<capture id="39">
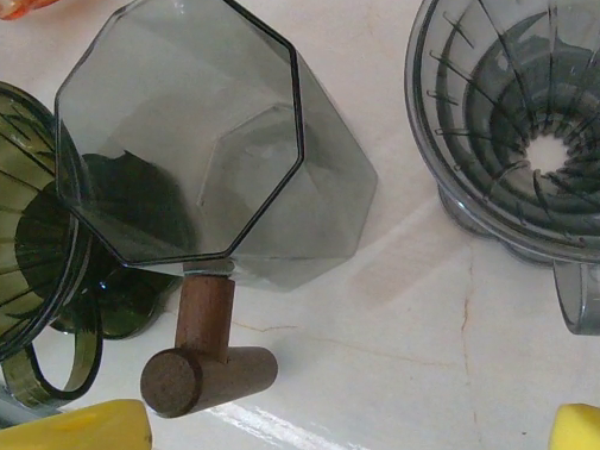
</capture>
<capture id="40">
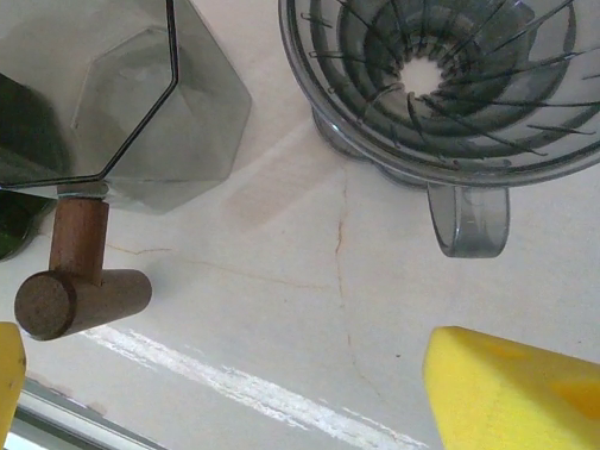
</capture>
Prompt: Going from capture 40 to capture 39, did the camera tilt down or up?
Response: up

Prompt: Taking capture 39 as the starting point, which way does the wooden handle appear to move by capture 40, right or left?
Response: left

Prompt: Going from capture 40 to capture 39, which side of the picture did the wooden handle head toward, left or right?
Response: right

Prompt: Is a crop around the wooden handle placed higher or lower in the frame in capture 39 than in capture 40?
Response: lower

